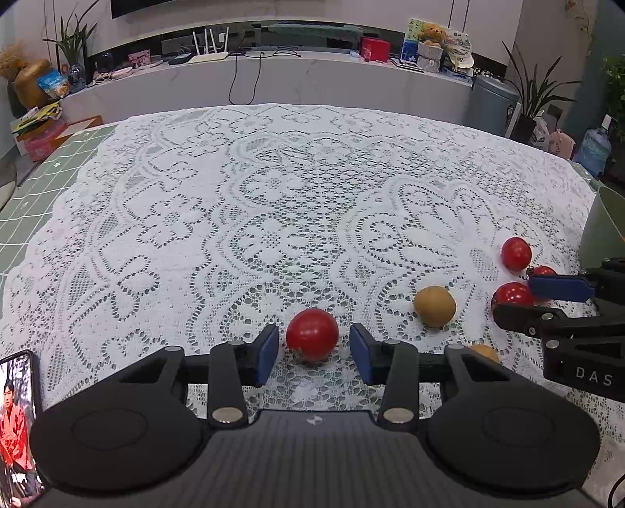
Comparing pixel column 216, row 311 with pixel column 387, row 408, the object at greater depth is pixel column 216, row 311.
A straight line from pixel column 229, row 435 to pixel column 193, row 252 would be 18 centimeters long.
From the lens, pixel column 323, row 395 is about 15 centimeters away.
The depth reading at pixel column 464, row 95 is 125 centimeters.
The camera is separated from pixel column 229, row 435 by 5 centimeters.
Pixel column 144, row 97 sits 119 centimeters from the camera.
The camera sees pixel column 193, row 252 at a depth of 21 centimeters.
